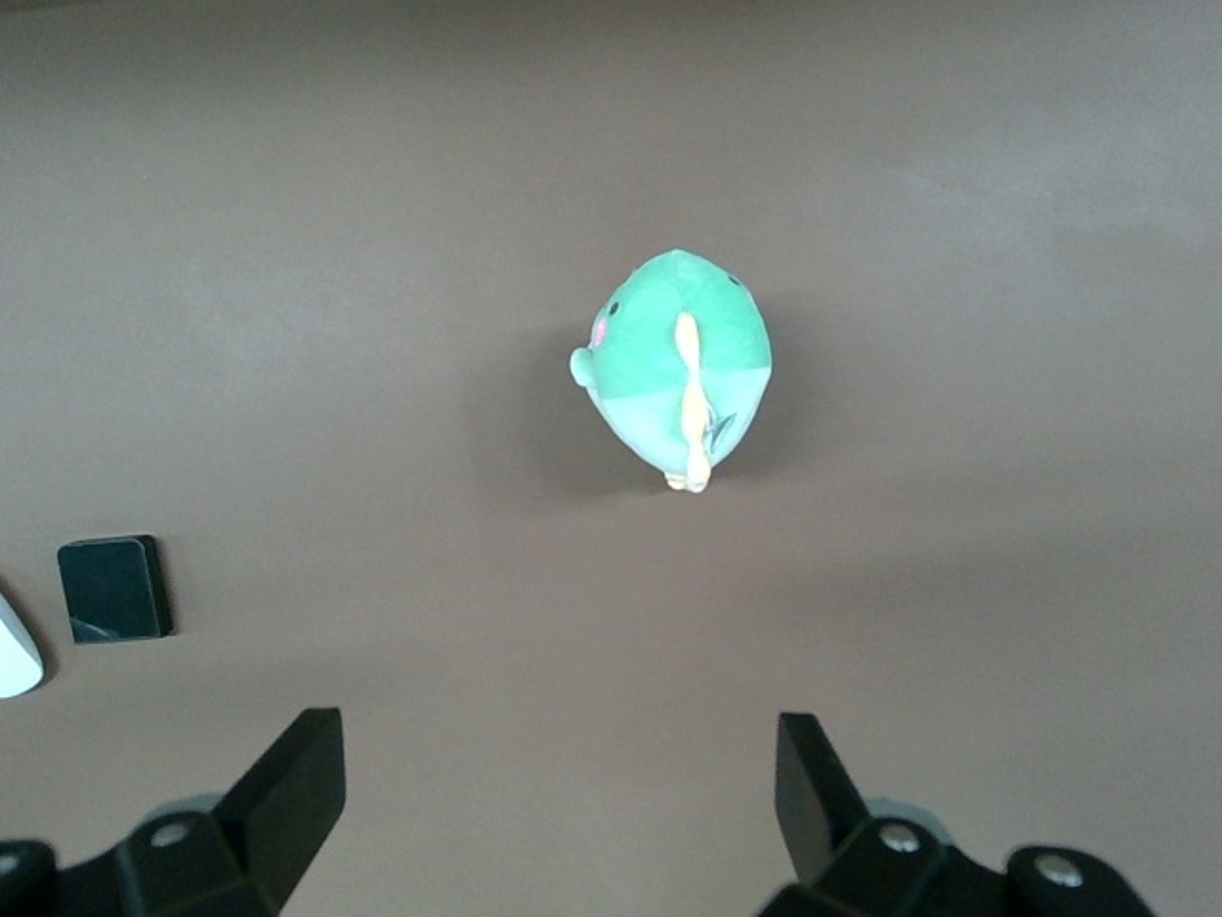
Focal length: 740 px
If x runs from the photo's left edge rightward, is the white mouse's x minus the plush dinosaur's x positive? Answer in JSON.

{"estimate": "no"}

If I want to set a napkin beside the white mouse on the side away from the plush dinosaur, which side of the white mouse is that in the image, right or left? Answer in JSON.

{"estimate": "left"}

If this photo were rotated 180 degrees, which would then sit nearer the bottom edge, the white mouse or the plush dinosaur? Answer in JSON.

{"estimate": "the plush dinosaur"}

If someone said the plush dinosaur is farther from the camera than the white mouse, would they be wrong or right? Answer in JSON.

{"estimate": "wrong"}

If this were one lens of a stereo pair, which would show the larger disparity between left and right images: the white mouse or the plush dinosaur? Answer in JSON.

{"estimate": "the plush dinosaur"}

